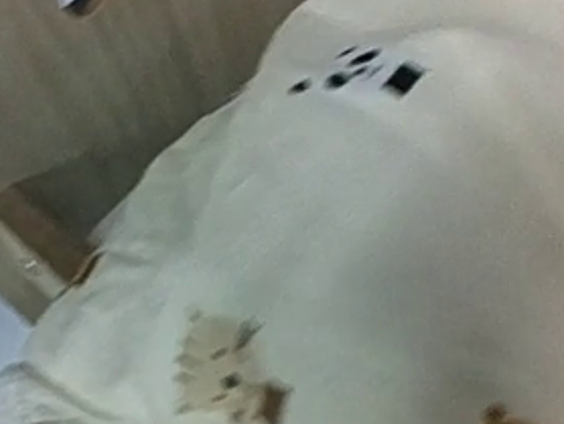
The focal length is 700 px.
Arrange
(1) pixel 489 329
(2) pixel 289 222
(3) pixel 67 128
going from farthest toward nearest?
(3) pixel 67 128 > (2) pixel 289 222 > (1) pixel 489 329

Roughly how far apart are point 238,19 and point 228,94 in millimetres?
37

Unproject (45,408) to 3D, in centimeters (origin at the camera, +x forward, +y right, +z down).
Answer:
(17.7, -6.4, 5.3)

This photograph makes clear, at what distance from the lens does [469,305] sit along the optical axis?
13.6cm

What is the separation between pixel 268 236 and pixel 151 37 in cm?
12.6

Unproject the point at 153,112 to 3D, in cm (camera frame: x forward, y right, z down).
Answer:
(27.5, -5.1, -4.0)

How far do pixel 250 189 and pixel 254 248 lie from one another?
0.02 metres

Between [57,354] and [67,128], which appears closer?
[57,354]

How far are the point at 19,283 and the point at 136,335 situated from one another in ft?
0.39

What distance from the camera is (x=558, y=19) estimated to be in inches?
6.70

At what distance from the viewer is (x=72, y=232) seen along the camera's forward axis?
0.27 meters

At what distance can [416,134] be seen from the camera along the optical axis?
6.34 inches

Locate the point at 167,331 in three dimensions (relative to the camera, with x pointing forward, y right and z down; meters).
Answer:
(0.156, -0.026, 0.027)

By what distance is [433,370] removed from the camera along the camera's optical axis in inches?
5.15

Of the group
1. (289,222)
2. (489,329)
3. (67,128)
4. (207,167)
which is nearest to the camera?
(489,329)

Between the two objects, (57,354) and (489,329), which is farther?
(57,354)

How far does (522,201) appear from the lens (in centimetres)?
14.6

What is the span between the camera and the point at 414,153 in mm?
158

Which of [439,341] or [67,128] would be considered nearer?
[439,341]

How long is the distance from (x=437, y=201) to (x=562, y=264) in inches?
1.19

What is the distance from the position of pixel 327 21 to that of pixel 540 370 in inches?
5.25

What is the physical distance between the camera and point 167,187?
19.3 cm

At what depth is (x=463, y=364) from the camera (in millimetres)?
130
